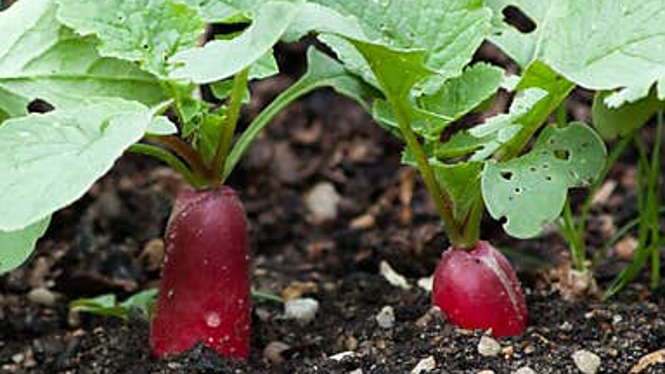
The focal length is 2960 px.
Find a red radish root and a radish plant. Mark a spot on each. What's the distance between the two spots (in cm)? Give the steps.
Red radish root: at (205, 277), depth ≈ 78.5 cm
Radish plant: at (156, 78), depth ≈ 75.9 cm
Offset across the image ≈ 5.3 cm
Depth offset = 78.5 - 75.9 = 2.6 cm
Distance = √(offset across the image² + depth offset²) = √(5.3² + 2.6²) = 5.9 cm
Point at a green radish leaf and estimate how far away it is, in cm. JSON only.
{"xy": [33, 64], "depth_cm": 76.3}
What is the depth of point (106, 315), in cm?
83.8
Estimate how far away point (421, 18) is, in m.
0.766
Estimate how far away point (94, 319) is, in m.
0.841
